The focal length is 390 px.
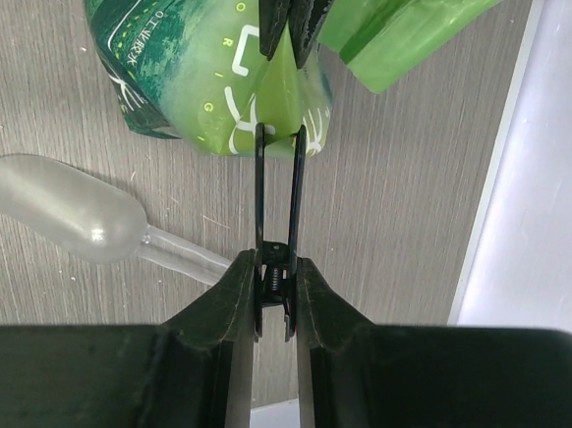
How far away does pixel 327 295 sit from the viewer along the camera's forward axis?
9.9 centimetres

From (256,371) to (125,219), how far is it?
23.4cm

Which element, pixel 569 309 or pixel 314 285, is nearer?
pixel 314 285

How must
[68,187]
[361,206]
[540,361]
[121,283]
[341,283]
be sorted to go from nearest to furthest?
[540,361] < [68,187] < [121,283] < [361,206] < [341,283]

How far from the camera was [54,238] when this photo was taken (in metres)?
0.281

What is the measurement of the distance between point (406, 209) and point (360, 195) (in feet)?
0.212

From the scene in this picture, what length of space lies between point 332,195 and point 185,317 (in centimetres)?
30.8

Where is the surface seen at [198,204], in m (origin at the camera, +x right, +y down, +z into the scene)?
(-0.077, -0.008, 0.336)

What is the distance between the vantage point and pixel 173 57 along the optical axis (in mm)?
158

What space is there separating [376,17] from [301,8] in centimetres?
4.4

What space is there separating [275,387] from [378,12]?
0.415 meters

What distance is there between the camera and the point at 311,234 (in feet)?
1.274

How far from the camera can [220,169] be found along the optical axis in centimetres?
33.2

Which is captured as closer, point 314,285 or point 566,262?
point 314,285

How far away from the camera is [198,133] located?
0.160 m

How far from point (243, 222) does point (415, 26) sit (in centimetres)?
24.3

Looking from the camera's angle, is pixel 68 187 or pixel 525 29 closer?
pixel 68 187

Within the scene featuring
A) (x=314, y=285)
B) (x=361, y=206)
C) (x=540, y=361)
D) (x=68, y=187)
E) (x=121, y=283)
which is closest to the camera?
(x=540, y=361)

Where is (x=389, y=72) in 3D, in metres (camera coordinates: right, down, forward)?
(0.042, -0.057, 0.156)

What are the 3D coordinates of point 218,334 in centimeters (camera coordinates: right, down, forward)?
(-1.3, 2.3, 7.3)

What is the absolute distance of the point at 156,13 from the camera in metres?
0.165

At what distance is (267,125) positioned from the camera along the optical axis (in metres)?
0.133

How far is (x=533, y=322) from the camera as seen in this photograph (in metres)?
0.444
